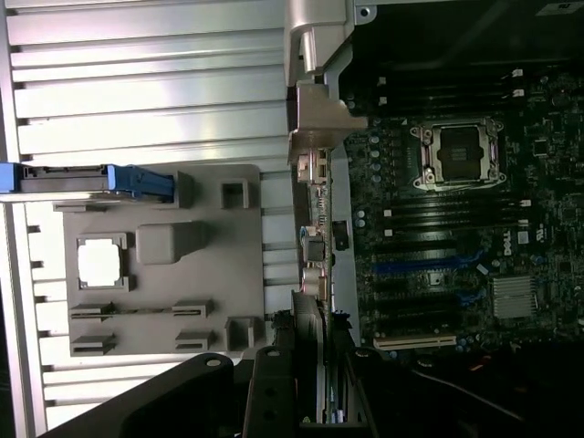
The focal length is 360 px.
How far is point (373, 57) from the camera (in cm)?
34.8
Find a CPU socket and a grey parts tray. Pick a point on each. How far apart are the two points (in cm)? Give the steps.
CPU socket: pixel (459, 150), depth ≈ 38.1 cm
Grey parts tray: pixel (165, 278), depth ≈ 39.8 cm
Difference in the image plane ≈ 34.8 cm
Depth difference = 39.8 - 38.1 = 1.7 cm
Total distance = √(difference in the image plane² + depth difference²) = √(34.8² + 1.7²) = 34.8 cm
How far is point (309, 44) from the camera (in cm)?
23.9
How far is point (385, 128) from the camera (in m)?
0.381
